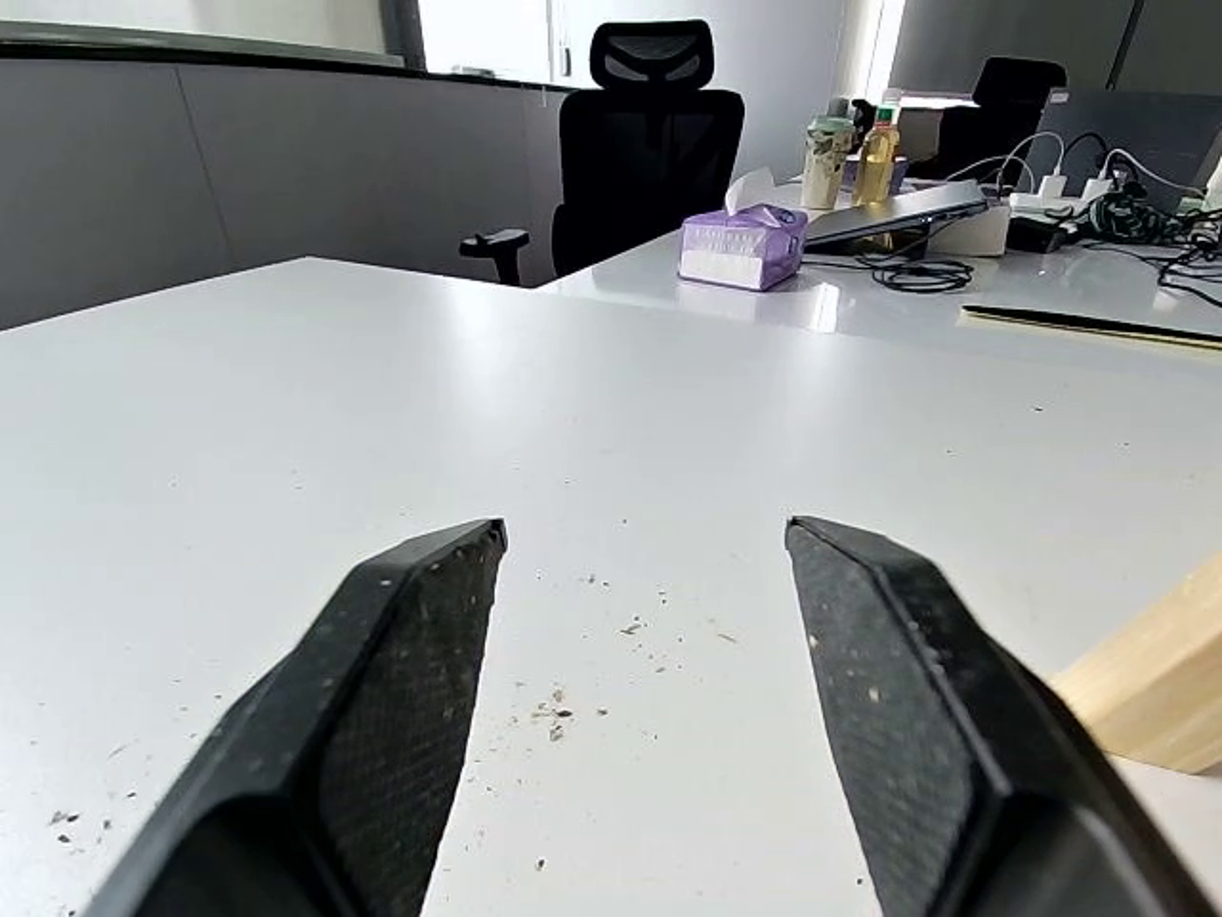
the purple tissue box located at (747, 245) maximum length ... 123 millimetres
